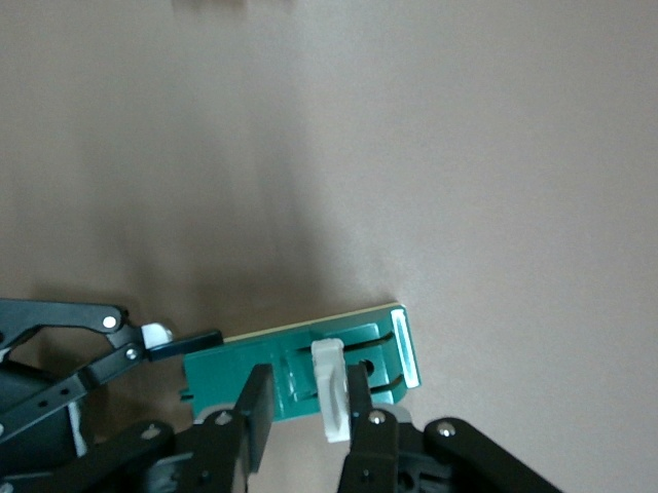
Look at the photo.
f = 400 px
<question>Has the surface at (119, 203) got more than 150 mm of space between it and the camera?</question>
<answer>yes</answer>
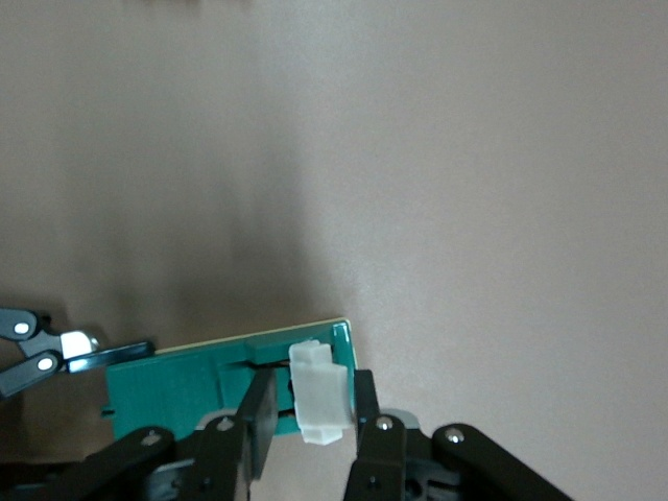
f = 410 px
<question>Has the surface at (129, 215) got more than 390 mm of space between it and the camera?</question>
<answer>no</answer>
